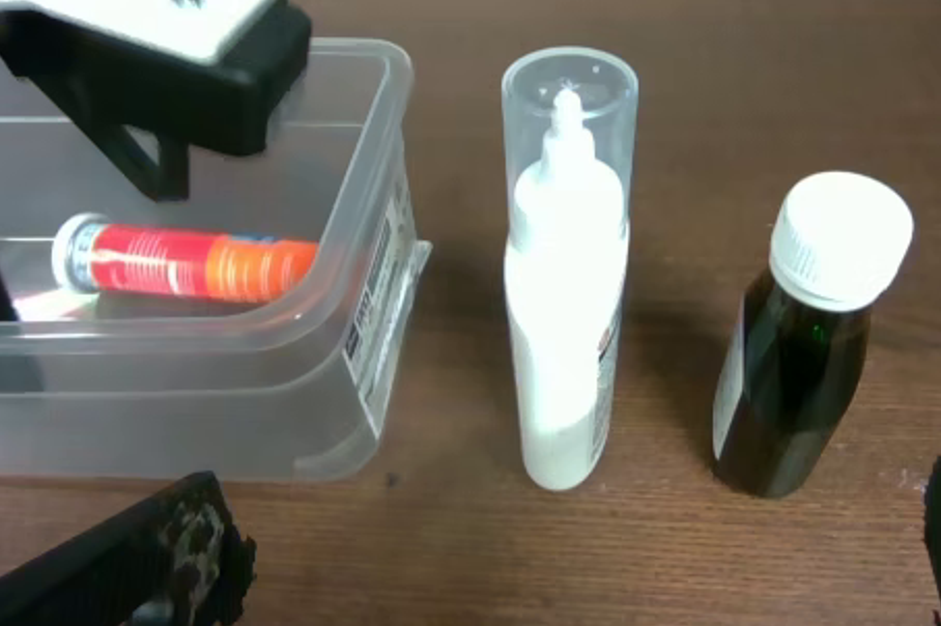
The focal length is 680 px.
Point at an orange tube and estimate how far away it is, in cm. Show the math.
Pixel: (183, 266)
Opposite edges: (178, 297), (187, 231)
Apparent size = √((187 - 178)² + (297 - 231)²) = 67 px
Actual size ≈ 2.6 cm
Depth = focal length · actual size / apparent size = 680 · 2.6 / 67 = 26.4 cm
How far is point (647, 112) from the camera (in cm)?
38.0
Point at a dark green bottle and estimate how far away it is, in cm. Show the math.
Pixel: (801, 367)
Opposite edges: (741, 309), (865, 356)
Apparent size = √((865 - 741)² + (356 - 309)²) = 133 px
Actual size ≈ 3.4 cm
Depth = focal length · actual size / apparent size = 680 · 3.4 / 133 = 17.4 cm
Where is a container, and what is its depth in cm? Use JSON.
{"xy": [139, 419], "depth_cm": 18.7}
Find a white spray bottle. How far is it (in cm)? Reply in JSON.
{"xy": [566, 340], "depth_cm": 16.9}
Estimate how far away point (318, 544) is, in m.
0.218
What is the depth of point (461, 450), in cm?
23.9
